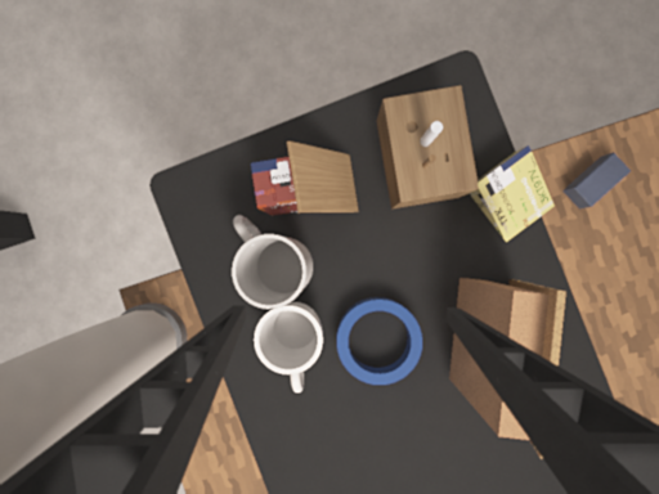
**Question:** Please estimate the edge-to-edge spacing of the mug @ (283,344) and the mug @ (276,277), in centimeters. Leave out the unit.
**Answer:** 0.5

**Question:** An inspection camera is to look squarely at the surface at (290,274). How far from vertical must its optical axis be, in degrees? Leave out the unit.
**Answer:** 0

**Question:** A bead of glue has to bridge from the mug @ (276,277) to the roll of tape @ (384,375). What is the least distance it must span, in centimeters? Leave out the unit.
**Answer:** 6.1

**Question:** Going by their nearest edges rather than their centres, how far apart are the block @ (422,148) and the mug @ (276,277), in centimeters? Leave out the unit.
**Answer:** 11.7

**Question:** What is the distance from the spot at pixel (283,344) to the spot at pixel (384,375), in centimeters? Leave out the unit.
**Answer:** 12.9

